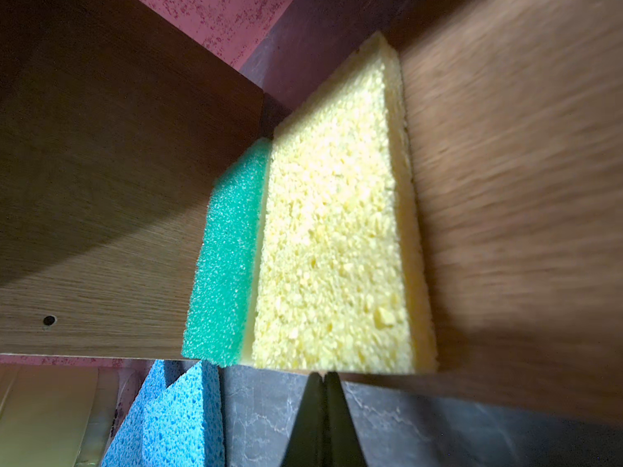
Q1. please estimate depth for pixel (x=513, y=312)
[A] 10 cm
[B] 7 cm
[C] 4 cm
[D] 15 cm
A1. [B]

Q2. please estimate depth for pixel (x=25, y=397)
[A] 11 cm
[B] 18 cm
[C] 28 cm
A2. [C]

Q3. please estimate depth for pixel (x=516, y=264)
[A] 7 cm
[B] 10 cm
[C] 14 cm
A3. [A]

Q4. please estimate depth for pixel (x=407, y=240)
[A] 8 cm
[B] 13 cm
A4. [A]

